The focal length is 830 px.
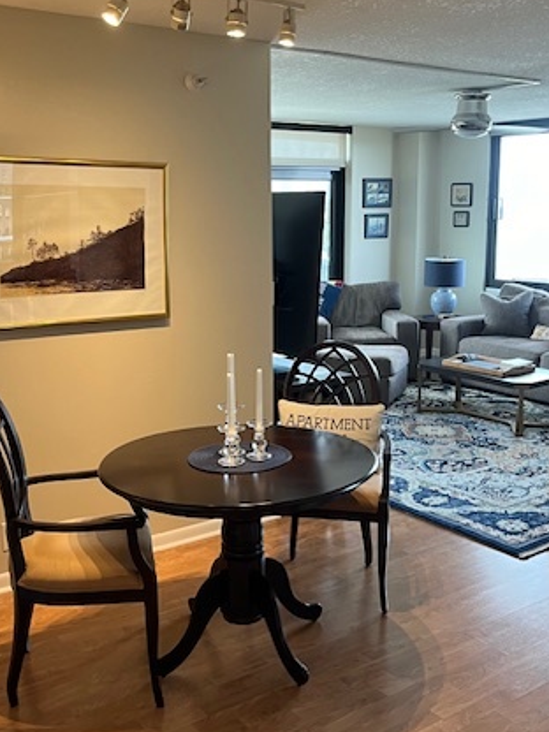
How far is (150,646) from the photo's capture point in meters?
2.71

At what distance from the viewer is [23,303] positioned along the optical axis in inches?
136

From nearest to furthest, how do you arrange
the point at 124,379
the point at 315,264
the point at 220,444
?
1. the point at 220,444
2. the point at 124,379
3. the point at 315,264

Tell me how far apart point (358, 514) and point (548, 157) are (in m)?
5.76

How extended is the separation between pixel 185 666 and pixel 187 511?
0.80 meters

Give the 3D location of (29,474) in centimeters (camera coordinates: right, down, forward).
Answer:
(-106, 47, 361)

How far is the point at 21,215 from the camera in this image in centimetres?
340

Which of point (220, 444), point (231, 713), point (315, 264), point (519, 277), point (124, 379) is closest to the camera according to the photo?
point (231, 713)

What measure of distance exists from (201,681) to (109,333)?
62.4 inches

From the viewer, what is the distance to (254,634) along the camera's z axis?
10.5 feet

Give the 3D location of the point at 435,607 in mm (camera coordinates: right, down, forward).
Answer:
(664, 998, 3377)

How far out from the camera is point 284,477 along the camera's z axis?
277 cm

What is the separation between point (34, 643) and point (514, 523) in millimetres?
2425

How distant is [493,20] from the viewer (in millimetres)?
3552

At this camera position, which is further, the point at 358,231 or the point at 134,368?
the point at 358,231

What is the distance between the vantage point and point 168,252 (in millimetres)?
3808

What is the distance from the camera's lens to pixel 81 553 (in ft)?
9.25

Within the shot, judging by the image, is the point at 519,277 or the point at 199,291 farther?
the point at 519,277

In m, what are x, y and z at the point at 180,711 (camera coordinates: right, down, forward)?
(-0.31, 1.13, 2.70)

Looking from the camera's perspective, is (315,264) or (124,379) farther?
(315,264)

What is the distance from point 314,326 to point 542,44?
1.84 metres

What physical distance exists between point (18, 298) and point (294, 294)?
5.60ft

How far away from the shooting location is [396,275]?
9.00m
